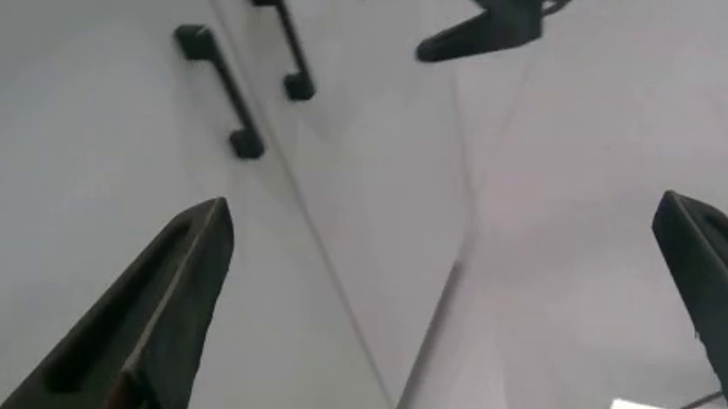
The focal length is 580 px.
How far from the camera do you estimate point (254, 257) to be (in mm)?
468

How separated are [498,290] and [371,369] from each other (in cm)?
38.9

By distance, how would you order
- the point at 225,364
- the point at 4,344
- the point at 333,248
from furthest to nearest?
the point at 333,248 > the point at 225,364 > the point at 4,344

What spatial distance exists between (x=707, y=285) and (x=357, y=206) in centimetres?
52.4

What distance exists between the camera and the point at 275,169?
0.484 metres

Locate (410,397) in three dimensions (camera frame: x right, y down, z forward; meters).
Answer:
(0.073, 0.306, 0.889)

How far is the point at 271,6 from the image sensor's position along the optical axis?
444mm

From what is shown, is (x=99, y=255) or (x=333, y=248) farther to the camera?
(x=333, y=248)

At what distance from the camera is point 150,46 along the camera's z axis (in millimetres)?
363

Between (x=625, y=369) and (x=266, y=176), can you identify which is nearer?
(x=266, y=176)

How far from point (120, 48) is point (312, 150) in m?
0.214

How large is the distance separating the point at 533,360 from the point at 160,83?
72.7 cm

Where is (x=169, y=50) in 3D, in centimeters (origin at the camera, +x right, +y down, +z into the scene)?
(-12.1, -9.6, 37.6)

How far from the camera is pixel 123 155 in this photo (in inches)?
13.87

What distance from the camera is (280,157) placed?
1.608 feet

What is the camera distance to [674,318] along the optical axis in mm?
882

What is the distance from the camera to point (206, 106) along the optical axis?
0.410m

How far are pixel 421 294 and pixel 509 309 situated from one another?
231 mm

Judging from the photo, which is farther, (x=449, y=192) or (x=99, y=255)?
(x=449, y=192)

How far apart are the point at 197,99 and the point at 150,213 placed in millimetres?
85

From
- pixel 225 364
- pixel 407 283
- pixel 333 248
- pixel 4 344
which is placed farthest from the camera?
pixel 407 283

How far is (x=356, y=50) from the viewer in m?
0.588

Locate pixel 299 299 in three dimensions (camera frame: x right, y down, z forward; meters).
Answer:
(-0.059, 0.089, 0.536)
